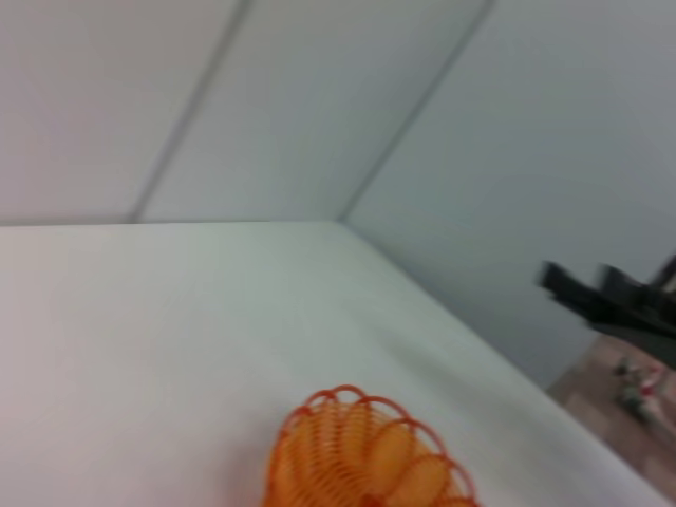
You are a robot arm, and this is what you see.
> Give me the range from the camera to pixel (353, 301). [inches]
27.1 in
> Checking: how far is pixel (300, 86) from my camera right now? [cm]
60.8 cm
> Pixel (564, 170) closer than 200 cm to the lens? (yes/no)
yes
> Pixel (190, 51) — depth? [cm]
47.1 cm
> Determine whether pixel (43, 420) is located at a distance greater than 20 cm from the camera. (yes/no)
yes
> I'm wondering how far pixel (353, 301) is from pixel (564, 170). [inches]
13.1 in
